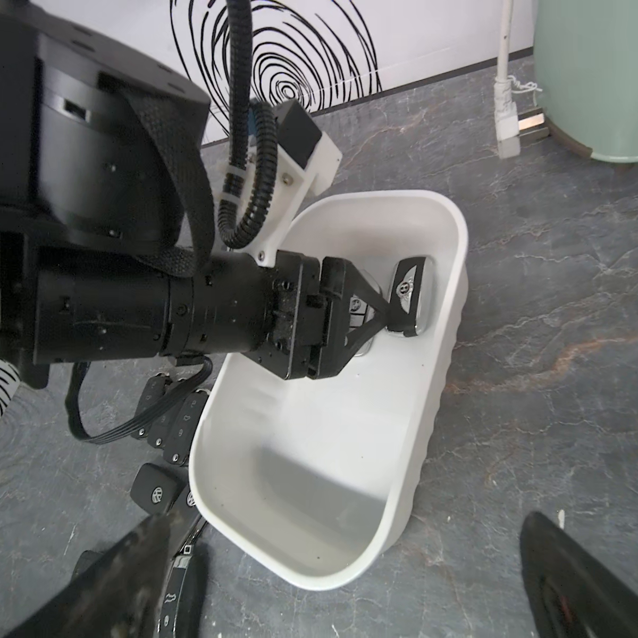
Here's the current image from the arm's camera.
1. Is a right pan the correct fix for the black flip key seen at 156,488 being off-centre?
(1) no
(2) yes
(1) no
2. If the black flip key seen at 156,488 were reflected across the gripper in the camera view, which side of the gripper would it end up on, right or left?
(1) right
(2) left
(1) right
